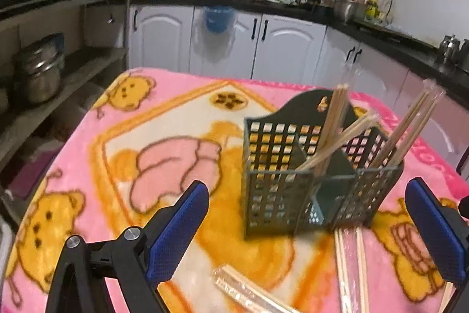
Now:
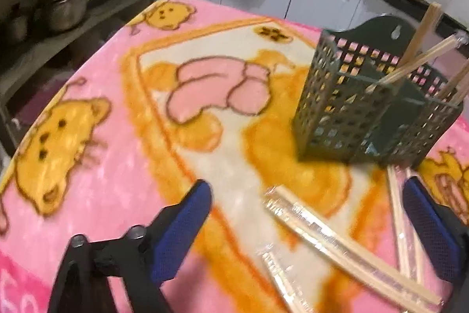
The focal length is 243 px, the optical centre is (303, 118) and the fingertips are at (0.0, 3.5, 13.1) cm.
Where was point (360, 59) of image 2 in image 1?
[290, 137]
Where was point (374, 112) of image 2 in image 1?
[302, 194]
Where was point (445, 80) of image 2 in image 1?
[385, 137]
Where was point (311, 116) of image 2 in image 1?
[246, 202]
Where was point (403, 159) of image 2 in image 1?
[352, 221]
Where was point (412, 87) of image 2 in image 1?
[343, 162]
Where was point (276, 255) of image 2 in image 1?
out of view
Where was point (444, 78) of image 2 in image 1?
[385, 135]
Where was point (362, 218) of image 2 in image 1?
[305, 286]
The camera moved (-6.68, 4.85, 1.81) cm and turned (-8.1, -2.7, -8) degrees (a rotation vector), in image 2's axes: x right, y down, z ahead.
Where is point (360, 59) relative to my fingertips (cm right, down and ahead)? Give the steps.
In image 1: (290, 137)
Lens distortion: small
With the camera's turn undone = (290, 137) rotated by (8.1, 2.7, 8) degrees = (301, 101)
Disparity in x = 301 − 360 = -59 px
Pixels from centre = 301 − 303 = -2 px
Depth = (focal length × move right − pixels from centre × move ahead) / disparity = (243 × (-6.68) − (-2) × 1.81) / (-59) = (-1623.24 − (-3.62)) / (-59) = -1619.62 / (-59) = 27.5 cm
Right of the camera ≈ 6.7 cm
Down from the camera ≈ -7.0 cm
From the fingertips = (right, down, depth) − fingertips = (6.7, -7.0, 27.5) − (0.0, 3.5, 13.1) = (6.7, -10.5, 14.4) cm
If I closed now, would that point be between the fingertips? no
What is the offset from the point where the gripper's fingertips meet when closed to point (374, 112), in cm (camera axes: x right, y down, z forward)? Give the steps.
In image 1: (302, 194)
Lens distortion: small
With the camera's turn undone = (302, 194) rotated by (8.1, 2.7, 8) degrees = (305, 158)
Disparity in x = 305 − 374 = -69 px
Pixels from centre = 305 − 303 = 2 px
Depth = (focal length × move right − pixels from centre × move ahead) / disparity = (243 × (-6.68) − 2 × 1.81) / (-69) = (-1623.24 − 3.62) / (-69) = -1626.86 / (-69) = 23.6 cm
Right of the camera ≈ 7.1 cm
Down from the camera ≈ -0.6 cm
From the fingertips = (right, down, depth) − fingertips = (7.1, -0.6, 23.6) − (0.0, 3.5, 13.1) = (7.1, -4.1, 10.5) cm
If I closed now, would that point be between the fingertips? no
